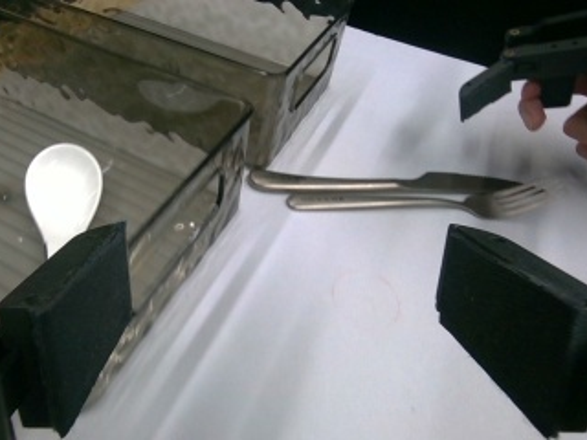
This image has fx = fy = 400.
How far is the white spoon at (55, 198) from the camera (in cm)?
21.8
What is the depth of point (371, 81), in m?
0.382
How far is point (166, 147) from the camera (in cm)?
26.1
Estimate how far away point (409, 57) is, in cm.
42.1
